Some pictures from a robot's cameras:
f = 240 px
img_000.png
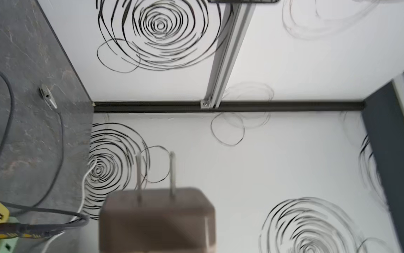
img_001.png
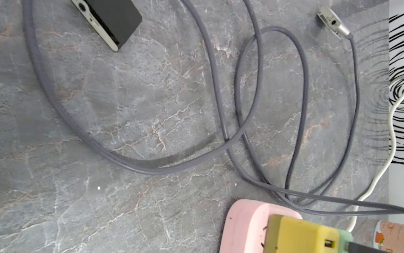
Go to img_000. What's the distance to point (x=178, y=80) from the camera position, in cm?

approx. 75.1 cm

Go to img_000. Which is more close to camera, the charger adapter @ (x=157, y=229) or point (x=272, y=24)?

the charger adapter @ (x=157, y=229)

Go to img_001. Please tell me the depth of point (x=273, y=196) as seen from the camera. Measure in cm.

approx. 28.1 cm

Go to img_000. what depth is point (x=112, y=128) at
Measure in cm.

approx. 80.0 cm

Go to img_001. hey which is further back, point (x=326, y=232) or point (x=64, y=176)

point (x=326, y=232)

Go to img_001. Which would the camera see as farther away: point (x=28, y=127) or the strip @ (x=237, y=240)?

the strip @ (x=237, y=240)

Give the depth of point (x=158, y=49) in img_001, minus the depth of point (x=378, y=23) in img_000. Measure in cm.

-45.6 cm

